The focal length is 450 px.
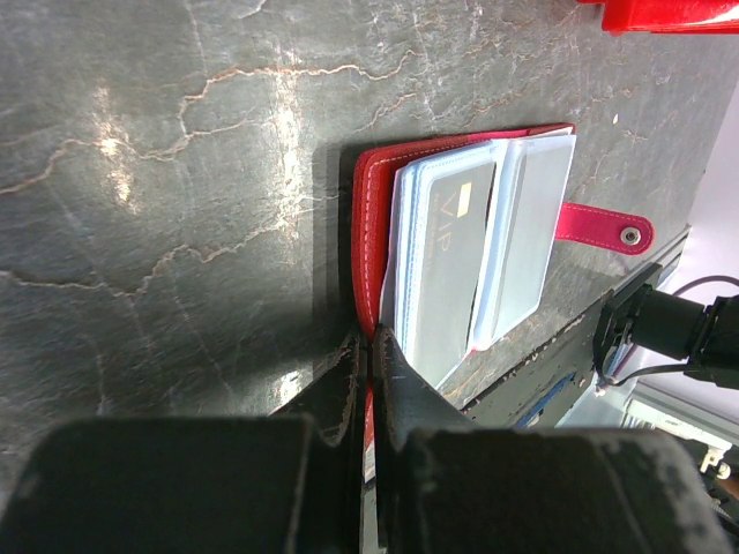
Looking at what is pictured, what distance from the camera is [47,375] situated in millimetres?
86

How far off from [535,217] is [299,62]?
5.45 inches

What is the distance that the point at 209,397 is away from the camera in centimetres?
11.6

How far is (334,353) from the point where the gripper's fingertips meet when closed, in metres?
0.013

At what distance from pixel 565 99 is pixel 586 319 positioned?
0.229m

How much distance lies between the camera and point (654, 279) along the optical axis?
0.542 m

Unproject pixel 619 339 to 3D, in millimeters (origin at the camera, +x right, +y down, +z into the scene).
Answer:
(246, 62, 454)

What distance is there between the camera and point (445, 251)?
0.500 feet

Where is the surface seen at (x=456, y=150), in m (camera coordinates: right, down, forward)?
(0.026, -0.041, 0.147)

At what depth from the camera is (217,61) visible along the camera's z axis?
0.295 ft

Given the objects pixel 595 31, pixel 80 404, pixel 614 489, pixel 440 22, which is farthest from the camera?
pixel 595 31

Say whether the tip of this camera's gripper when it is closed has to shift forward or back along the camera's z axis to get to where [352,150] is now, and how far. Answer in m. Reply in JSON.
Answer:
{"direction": "back", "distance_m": 0.025}

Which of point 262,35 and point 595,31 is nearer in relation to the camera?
point 262,35

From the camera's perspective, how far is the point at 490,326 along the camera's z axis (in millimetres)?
202

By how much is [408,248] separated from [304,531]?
0.343 ft

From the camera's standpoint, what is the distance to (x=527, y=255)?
0.213m

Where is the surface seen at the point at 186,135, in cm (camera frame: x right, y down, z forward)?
(-3.8, -2.9, 9.0)

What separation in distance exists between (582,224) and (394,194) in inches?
6.13

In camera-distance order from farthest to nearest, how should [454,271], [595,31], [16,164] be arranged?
[595,31] → [454,271] → [16,164]

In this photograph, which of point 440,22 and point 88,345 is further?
point 440,22

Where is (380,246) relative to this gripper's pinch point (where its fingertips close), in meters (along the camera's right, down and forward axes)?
(0.003, -0.029, -0.015)

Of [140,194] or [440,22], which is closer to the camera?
[140,194]

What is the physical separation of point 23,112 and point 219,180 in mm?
36

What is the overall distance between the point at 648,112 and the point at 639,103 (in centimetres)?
3.2

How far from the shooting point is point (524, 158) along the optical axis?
0.577 ft

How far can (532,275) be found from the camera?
0.745 feet

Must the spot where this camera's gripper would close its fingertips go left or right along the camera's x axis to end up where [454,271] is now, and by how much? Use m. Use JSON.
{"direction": "right", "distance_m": 0.030}
